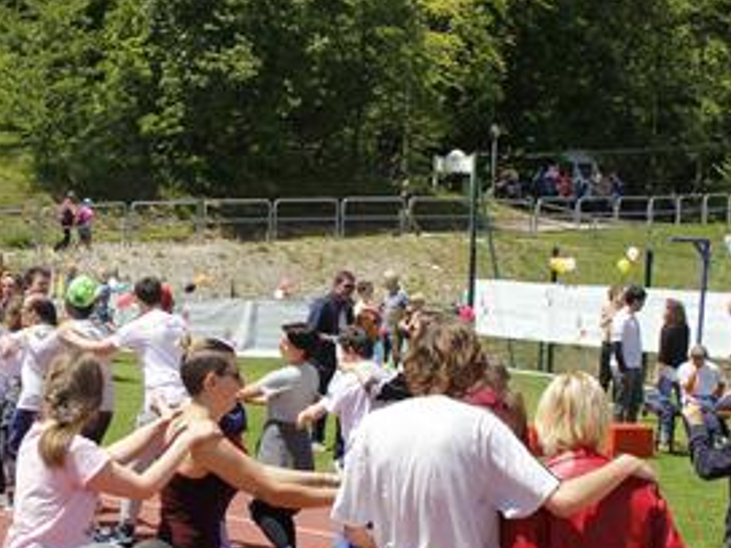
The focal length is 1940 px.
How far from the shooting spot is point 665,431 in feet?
73.5

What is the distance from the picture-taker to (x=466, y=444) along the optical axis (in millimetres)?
6263

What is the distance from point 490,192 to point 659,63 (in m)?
17.7

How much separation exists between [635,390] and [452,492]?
16.7m

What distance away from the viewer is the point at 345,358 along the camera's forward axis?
11.6 m

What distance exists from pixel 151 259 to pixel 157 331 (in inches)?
1303

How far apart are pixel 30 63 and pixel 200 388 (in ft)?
178

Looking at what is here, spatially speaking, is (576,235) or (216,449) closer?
(216,449)

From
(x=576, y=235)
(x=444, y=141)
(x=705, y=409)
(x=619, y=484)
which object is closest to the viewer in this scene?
(x=619, y=484)

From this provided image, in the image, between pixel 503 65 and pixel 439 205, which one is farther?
pixel 503 65

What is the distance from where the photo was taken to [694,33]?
7325 cm

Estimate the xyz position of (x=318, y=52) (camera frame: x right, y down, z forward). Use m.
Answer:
(-1.43, -6.64, 58.67)

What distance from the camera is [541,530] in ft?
20.8

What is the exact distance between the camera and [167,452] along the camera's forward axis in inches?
271

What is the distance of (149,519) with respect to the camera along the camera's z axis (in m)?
15.8

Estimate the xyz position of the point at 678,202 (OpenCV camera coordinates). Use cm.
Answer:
(870, -196, 5472)

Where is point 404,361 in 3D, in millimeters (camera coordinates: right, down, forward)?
(131, 294, 6535)

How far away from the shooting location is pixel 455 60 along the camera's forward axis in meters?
67.5

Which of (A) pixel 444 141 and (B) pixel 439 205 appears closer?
(B) pixel 439 205

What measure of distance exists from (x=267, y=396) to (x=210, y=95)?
46655 mm

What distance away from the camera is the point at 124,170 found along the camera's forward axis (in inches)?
2317

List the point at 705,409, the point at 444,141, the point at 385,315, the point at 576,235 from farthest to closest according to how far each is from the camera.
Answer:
the point at 444,141 → the point at 576,235 → the point at 385,315 → the point at 705,409

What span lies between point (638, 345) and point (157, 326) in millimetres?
9913
